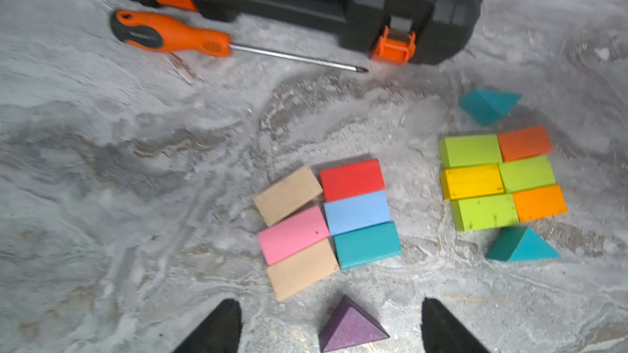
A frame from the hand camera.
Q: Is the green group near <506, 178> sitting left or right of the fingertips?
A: Right for the green group near <506, 178>.
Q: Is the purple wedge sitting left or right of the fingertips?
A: Right for the purple wedge.
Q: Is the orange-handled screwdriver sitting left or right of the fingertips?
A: Left for the orange-handled screwdriver.
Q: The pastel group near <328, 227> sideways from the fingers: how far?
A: 3 millimetres left, approximately.
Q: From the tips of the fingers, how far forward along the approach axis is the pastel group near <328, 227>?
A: The pastel group near <328, 227>: 130 millimetres.
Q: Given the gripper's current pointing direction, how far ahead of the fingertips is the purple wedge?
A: 69 millimetres along the approach axis.
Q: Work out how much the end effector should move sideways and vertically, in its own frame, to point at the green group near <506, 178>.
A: Move 181 millimetres right and 39 millimetres down.
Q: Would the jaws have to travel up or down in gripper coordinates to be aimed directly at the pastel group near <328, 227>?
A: Move the gripper down.
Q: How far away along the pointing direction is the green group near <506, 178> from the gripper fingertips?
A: Around 170 millimetres to go.
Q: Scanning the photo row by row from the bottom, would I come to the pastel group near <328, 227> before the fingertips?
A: No.
